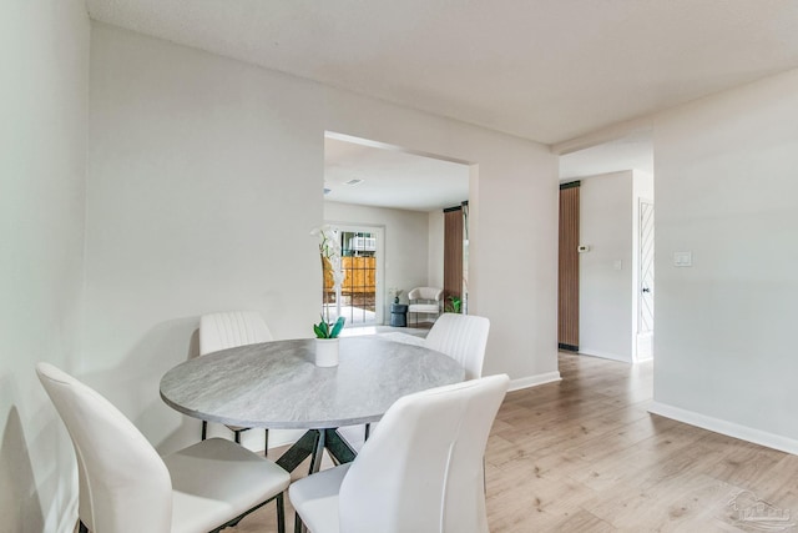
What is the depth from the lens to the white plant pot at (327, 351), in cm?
149.5
